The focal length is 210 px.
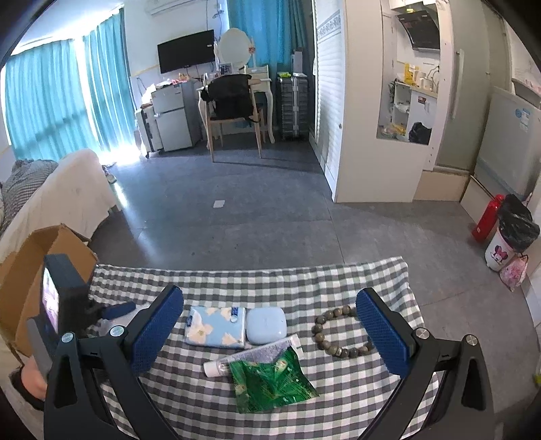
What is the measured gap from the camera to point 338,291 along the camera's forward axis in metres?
0.264

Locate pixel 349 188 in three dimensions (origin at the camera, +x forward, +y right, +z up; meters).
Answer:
(1.190, 0.487, 0.238)

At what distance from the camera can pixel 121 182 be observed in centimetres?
182.5

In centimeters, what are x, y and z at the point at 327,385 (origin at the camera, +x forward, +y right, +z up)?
(17.8, 6.5, -17.7)

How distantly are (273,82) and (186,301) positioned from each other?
91.77 inches

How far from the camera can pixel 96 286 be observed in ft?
0.902

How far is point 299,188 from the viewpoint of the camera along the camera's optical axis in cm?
140.8

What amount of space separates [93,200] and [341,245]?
1.609m

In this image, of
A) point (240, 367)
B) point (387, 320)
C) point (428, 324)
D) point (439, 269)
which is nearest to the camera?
point (387, 320)

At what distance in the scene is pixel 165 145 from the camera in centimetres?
216.4

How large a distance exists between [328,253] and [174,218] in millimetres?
963

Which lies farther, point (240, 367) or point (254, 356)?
point (254, 356)

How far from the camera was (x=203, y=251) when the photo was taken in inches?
40.82

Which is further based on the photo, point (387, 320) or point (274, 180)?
point (274, 180)

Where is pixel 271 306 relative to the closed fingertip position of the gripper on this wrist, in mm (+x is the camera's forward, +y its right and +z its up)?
(136, 1, -69)

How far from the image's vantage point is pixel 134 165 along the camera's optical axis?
214.8 cm

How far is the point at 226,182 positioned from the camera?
1528mm

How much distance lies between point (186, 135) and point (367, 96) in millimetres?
2000

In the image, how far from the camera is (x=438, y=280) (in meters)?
0.769

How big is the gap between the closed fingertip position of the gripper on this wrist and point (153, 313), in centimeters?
7.5

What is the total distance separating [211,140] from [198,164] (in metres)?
0.267

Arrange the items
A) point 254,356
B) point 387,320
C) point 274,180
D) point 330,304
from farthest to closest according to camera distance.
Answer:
1. point 274,180
2. point 330,304
3. point 254,356
4. point 387,320

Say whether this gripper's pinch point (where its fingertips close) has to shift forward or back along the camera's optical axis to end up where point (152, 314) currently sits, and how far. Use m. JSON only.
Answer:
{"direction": "back", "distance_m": 0.055}

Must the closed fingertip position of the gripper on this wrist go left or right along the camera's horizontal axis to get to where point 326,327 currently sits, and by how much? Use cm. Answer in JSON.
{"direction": "right", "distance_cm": 7.0}

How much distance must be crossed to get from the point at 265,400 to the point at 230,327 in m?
0.098

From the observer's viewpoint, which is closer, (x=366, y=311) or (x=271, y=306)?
(x=366, y=311)

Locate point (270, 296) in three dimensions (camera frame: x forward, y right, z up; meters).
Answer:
(0.274, 0.001, -0.094)
